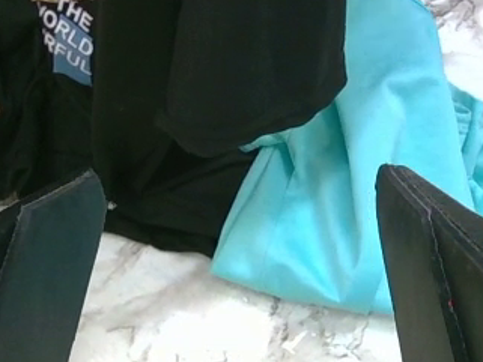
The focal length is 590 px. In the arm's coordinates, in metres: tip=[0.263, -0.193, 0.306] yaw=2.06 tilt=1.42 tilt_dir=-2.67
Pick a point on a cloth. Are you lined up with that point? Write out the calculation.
Cloth: pixel (300, 236)
Spot straight below the gripper: (203, 356)
Gap right in the image ≈ 0.062 m
Gap up in the image ≈ 0.074 m
Image right, in the arm's axes = (cos(yaw), sin(yaw)) = (cos(2.06), sin(2.06)) = (-0.470, 0.883)
Image up, in the arm's axes = (-sin(yaw), cos(yaw)) = (-0.883, -0.470)
Move = gap right * image right + gap up * image up = 0.062 * (-0.470, 0.883) + 0.074 * (-0.883, -0.470) = (-0.094, 0.020) m
Goal = tip + move = (0.263, -0.193) + (-0.094, 0.020) = (0.169, -0.173) m
Distance to move = sqrt((-0.094)^2 + 0.020^2) = 0.096 m
Lined up (within 0.02 m)? 0.096 >= 0.02, so no
